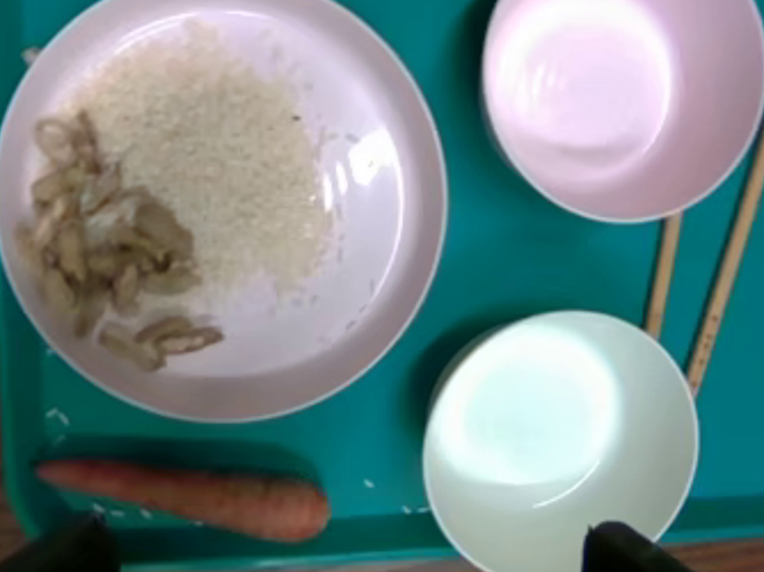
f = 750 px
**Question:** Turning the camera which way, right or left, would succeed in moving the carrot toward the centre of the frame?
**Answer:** left

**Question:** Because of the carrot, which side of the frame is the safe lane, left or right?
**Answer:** right

